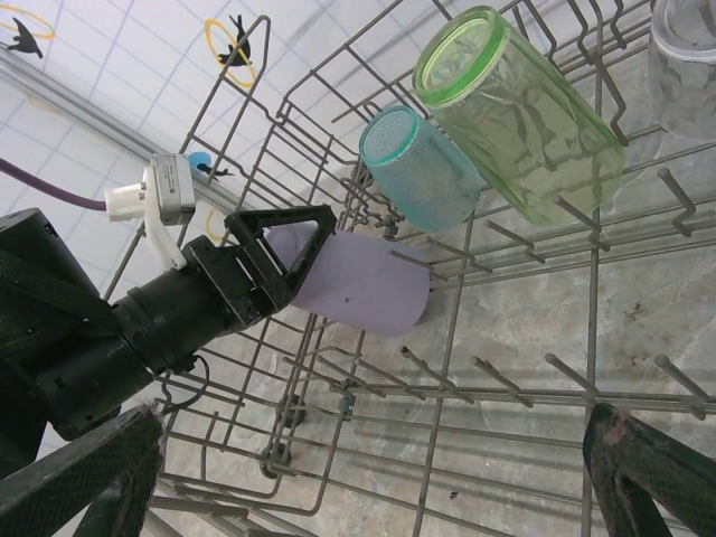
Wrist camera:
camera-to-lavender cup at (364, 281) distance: 349 mm
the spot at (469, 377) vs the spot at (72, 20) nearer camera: the spot at (469, 377)
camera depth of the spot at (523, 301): 353 mm
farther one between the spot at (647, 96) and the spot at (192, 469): the spot at (192, 469)
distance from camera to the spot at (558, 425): 286 mm
